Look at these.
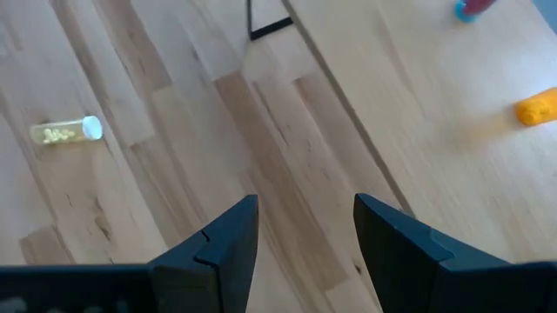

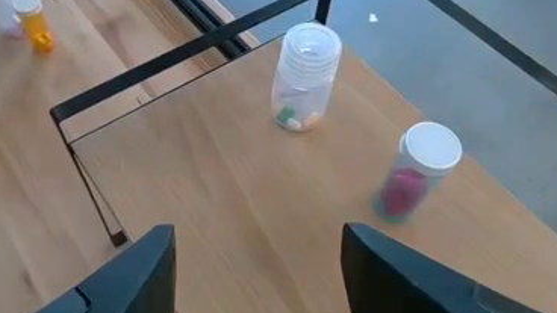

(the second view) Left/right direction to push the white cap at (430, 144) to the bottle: left.
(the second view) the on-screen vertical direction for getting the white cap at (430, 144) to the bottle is up
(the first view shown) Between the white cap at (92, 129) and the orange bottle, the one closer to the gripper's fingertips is the orange bottle.
